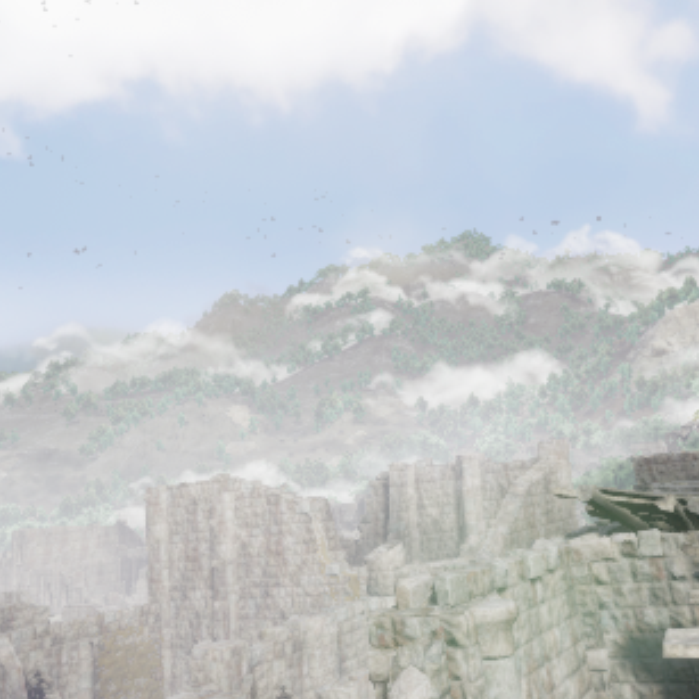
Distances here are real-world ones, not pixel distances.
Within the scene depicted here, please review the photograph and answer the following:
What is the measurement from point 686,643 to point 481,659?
230cm

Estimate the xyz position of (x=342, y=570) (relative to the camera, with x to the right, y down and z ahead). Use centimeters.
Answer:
(-8, 1019, 3380)

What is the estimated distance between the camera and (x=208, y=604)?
38.3 m

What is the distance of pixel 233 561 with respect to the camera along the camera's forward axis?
3721cm

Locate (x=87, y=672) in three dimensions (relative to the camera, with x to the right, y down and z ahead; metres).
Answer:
(-11.76, 14.95, 35.32)

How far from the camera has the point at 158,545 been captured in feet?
133

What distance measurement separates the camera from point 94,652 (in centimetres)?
3611

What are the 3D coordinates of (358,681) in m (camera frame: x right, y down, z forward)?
(0.40, 9.48, 21.01)

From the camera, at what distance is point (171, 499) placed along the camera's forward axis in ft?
134

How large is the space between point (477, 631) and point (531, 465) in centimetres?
3114

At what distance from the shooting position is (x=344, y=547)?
146 ft

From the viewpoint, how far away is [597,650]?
1274 cm

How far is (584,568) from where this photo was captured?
13.0 meters

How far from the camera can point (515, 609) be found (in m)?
8.77

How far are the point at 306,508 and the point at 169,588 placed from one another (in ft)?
33.7

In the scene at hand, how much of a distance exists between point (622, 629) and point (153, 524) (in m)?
32.2

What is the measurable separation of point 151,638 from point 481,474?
62.8 feet
